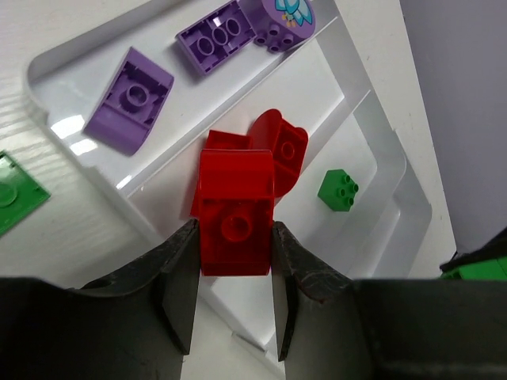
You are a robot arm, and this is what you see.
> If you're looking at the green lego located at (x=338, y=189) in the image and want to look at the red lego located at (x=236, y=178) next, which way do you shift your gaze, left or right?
left
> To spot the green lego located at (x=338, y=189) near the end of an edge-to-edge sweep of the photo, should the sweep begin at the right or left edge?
left
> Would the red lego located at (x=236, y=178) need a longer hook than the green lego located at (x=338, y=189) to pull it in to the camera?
no
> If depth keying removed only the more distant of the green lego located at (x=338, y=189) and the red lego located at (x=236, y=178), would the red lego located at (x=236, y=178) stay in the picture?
yes
